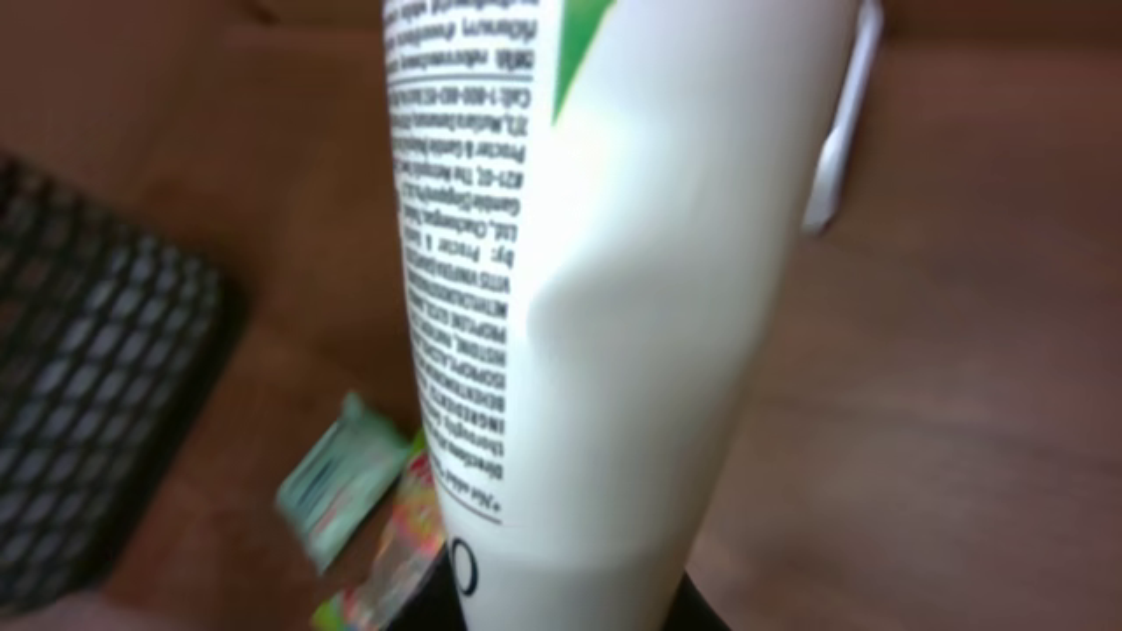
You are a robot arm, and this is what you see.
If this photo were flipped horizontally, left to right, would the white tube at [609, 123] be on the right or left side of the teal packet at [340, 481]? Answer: left
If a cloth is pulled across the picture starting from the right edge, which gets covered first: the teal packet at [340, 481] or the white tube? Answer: the white tube
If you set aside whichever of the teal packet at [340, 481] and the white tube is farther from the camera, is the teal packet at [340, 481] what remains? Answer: no
